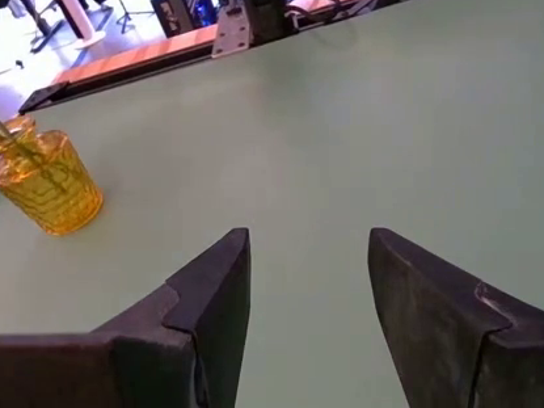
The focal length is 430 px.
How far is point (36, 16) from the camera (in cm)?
398.3
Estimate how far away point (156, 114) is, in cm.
50.8
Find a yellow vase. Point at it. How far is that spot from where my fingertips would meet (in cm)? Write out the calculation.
Where the fingertips would meet: at (310, 250), depth ≈ 11.0 cm
Yellow vase: at (37, 172), depth ≈ 34.9 cm
Forward = object depth - fingertip depth = 34.9 - 11.0 = 23.9 cm
Right of the fingertips ≈ -20.3 cm
Down from the fingertips ≈ -2.2 cm
Distance = √(forward² + right² + down²) = √(23.9² + (-20.3)² + (-2.2)²) = 31.4 cm
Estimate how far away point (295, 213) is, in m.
0.323
